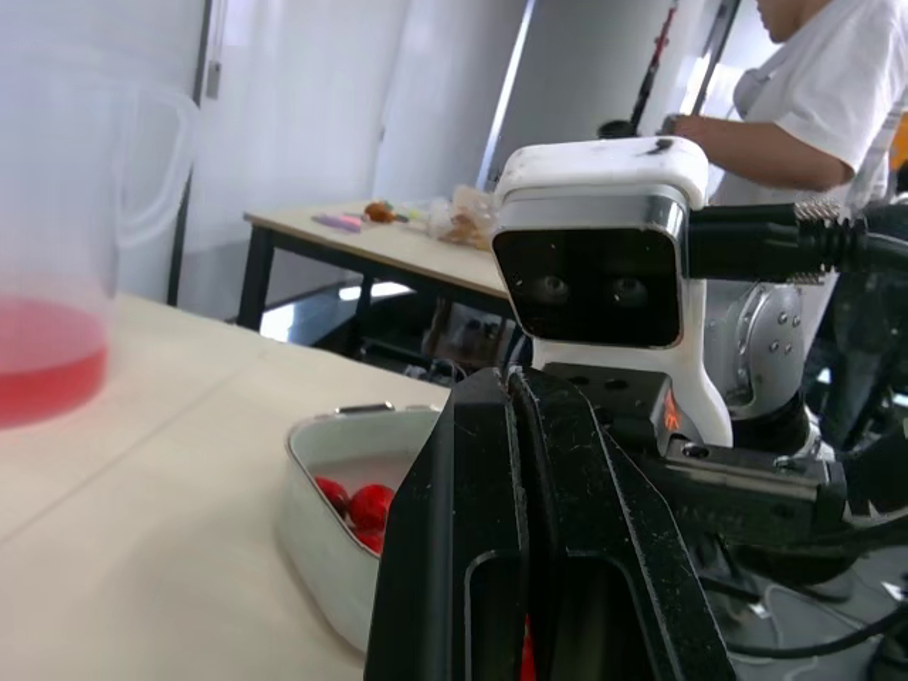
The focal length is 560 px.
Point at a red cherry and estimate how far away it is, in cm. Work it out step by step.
Pixel: (371, 504)
Opposite edges: (363, 529), (374, 485)
Apparent span = sqrt((374 - 363)**2 + (529 - 485)**2) = 45 px
Real span ~ 2.6 cm
Distance = focal length * real span / apparent span = 560 * 2.6 / 45 = 32.4 cm
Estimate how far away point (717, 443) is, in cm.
15.0
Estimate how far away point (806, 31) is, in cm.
92.2
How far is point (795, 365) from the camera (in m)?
0.22
